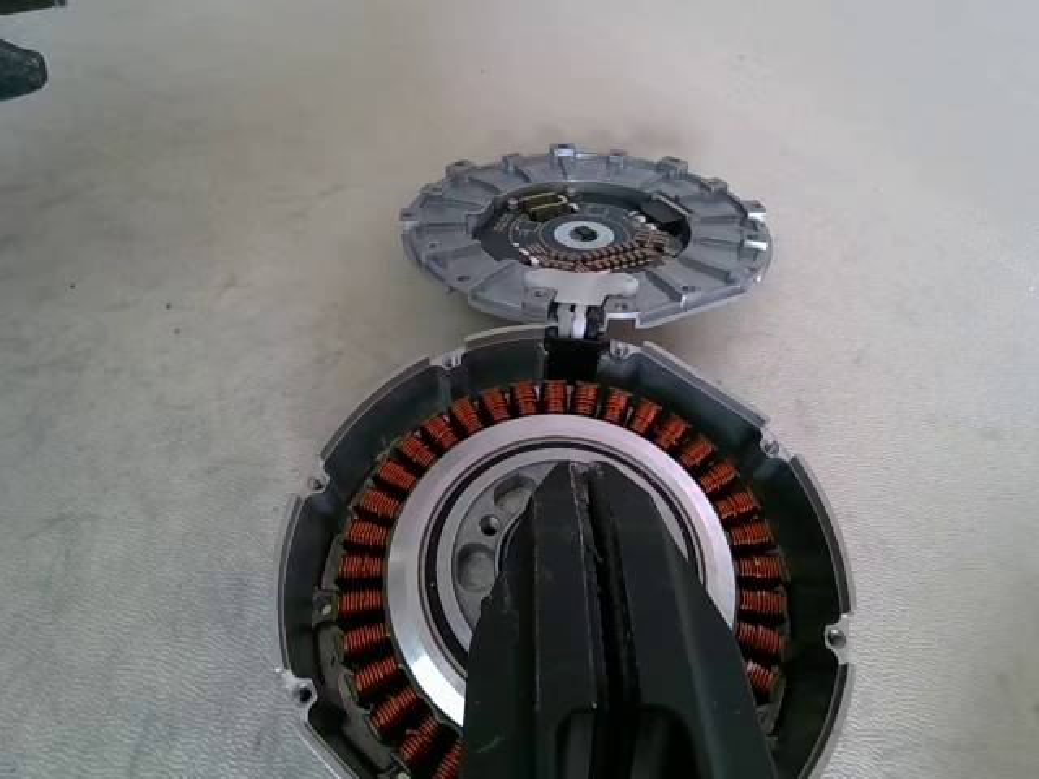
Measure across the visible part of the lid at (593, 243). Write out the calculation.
True span ~ 8.5 cm
Edges: (402, 219), (766, 265)
Apparent span = sqrt((766 - 402)**2 + (265 - 219)**2) = 367 px
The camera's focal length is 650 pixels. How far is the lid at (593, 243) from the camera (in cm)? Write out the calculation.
Distance = focal length * true span / apparent span = 650 * 8.5 / 367 = 15.1 cm
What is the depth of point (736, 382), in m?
0.155
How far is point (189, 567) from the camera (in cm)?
12.6
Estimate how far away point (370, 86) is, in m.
0.218
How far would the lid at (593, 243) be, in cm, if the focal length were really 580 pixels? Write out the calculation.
Distance = focal length * true span / apparent span = 580 * 8.5 / 367 = 13.4 cm
